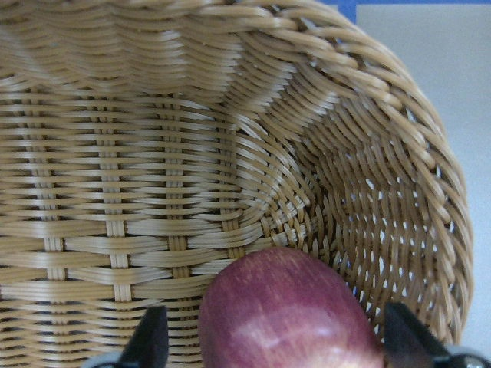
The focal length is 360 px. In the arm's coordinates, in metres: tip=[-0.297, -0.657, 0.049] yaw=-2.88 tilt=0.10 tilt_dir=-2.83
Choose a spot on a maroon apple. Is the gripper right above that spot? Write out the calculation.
Maroon apple: pixel (288, 314)
Where the gripper would land: (273, 312)
Error right in the image ≈ 0.002 m
Error up in the image ≈ 0.009 m
Image right, in the arm's axes = (cos(yaw), sin(yaw)) = (cos(-2.88), sin(-2.88)) = (-0.966, -0.259)
Image up, in the arm's axes = (-sin(yaw), cos(yaw)) = (0.259, -0.966)
Move = error right × image right + error up × image up = 0.002 × (-0.966, -0.259) + 0.009 × (0.259, -0.966) = (0.000, -0.009) m
Goal = tip + move = (-0.297, -0.657) + (0.000, -0.009) = (-0.297, -0.666) m
Distance to move = √(0.000² + (-0.009)²) = 0.009 m
Lined up (within 0.02 m)? 0.009 < 0.02, so yes
